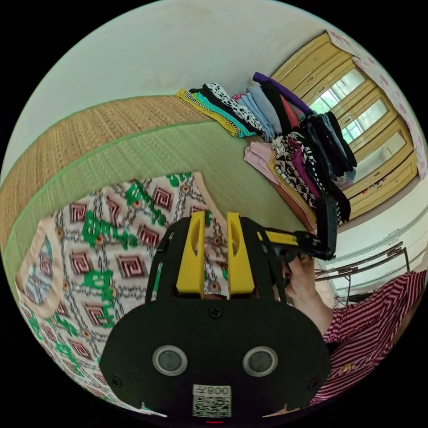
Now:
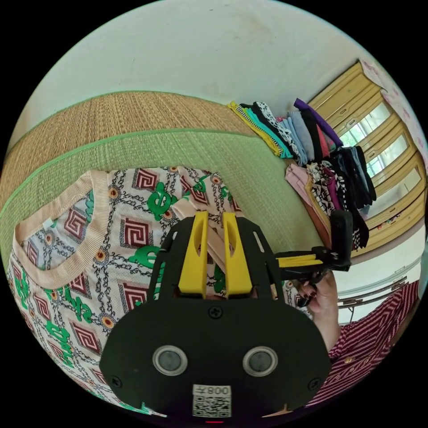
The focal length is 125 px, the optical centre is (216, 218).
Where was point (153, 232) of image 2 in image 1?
[92, 258]
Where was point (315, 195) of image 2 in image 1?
[280, 173]
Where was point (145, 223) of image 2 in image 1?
[85, 252]
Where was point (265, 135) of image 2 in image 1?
[219, 117]
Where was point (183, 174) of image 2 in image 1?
[110, 195]
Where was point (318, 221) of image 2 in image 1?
[290, 199]
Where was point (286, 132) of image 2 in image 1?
[241, 109]
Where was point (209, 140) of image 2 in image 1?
[143, 143]
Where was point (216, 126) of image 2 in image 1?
[155, 123]
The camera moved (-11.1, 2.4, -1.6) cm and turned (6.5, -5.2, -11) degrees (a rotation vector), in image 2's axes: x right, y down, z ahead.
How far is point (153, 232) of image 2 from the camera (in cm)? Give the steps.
Match in image 1: (92, 258)
Lens distortion: too large to triangulate
Depth by eye ≈ 16.4 cm
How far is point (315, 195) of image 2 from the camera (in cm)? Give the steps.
Match in image 1: (280, 173)
Lens distortion: too large to triangulate
Depth by eye ≈ 42.7 cm
